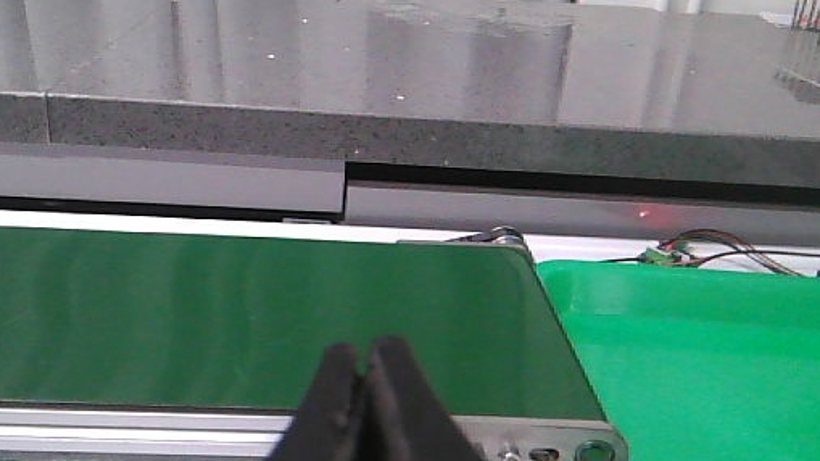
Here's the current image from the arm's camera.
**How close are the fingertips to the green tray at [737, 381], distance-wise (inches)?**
16.6

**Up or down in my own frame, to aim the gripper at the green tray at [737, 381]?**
down

